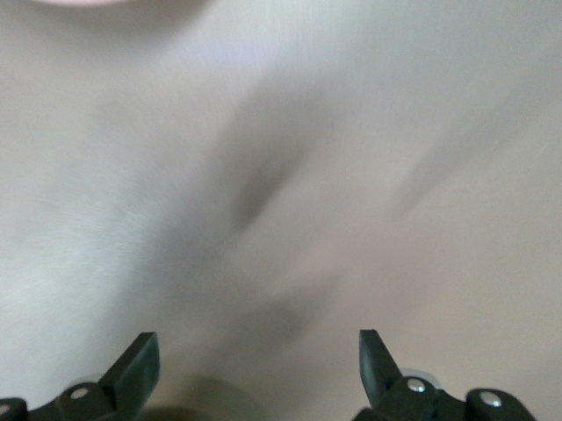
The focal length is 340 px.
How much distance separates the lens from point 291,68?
0.585 ft

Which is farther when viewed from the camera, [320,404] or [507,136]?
[320,404]

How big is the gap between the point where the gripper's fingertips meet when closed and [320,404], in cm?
14.8

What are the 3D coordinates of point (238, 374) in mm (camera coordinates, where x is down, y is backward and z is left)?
(122, -253, 34)

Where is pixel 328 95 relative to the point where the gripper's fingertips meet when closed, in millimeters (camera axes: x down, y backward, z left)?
(-123, -21, -36)

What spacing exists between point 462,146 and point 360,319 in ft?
0.44

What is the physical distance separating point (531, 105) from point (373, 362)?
0.17 m

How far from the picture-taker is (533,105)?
0.19m

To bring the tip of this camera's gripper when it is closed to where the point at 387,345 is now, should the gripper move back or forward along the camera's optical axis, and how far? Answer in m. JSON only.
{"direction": "forward", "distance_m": 0.092}

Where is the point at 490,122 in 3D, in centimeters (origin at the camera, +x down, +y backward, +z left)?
(-5.2, -19.5, -12.0)

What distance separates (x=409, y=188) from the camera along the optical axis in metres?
0.21

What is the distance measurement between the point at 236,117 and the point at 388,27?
91 mm

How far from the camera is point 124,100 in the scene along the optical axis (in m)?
0.18

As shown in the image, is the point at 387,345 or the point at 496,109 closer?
the point at 496,109

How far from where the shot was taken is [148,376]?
5.42 inches

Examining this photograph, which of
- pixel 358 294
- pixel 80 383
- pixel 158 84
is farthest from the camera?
pixel 358 294

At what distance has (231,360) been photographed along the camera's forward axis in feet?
0.81

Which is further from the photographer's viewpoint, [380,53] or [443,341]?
[443,341]

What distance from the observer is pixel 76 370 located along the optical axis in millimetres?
241

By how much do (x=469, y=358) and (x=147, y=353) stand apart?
248 mm

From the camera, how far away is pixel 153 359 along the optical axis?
14.3 cm

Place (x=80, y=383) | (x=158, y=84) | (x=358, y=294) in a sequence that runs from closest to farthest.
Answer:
(x=80, y=383)
(x=158, y=84)
(x=358, y=294)

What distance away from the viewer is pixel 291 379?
25.9 centimetres

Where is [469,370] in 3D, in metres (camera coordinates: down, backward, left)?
(0.129, -0.272, -0.151)

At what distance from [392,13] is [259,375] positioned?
251 mm

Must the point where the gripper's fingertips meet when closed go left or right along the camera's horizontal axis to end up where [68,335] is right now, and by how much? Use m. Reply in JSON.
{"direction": "left", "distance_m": 0.136}

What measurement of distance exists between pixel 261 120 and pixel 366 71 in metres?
0.06
